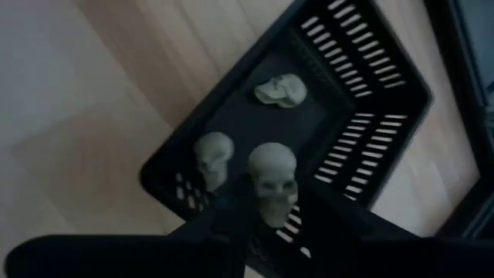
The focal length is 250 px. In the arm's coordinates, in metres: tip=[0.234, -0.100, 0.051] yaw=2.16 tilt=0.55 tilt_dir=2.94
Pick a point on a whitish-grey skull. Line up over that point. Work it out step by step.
Whitish-grey skull: pixel (213, 147)
Going straight down, the gripper lands at: (274, 182)
Offset right in the image ≈ -0.014 m
Offset up in the image ≈ 0.014 m
Image right, in the arm's axes = (cos(yaw), sin(yaw)) = (cos(2.16), sin(2.16)) = (-0.556, 0.831)
Image up, in the arm's axes = (-sin(yaw), cos(yaw)) = (-0.831, -0.556)
Move = offset right · image right + offset up · image up = -0.014 · (-0.556, 0.831) + 0.014 · (-0.831, -0.556) = (-0.004, -0.019) m
New position = tip + move = (0.234, -0.100) + (-0.004, -0.019) = (0.230, -0.119) m
Distance to move = √((-0.004)² + (-0.019)²) = 0.019 m
Lined up to begin with (within 0.02 m)? 0.019 < 0.02, so yes
